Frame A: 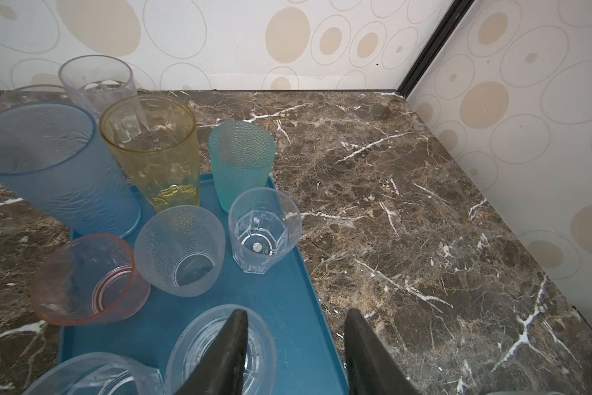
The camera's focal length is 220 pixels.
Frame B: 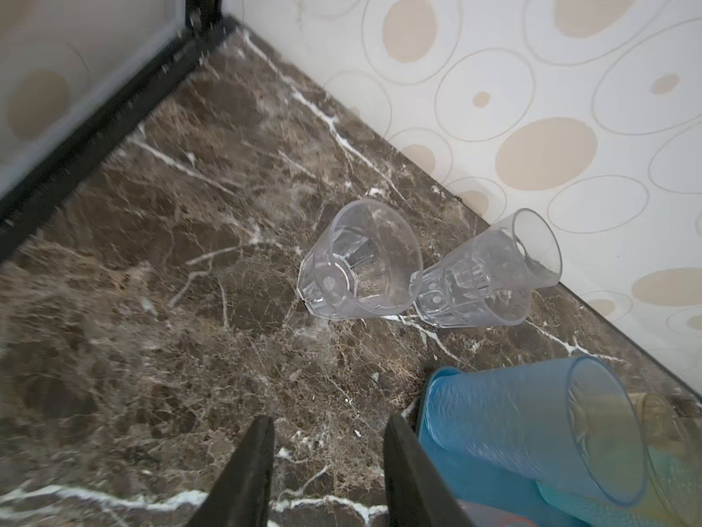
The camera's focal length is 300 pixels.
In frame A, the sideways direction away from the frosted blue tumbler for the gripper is right.
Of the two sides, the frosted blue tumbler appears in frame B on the right.
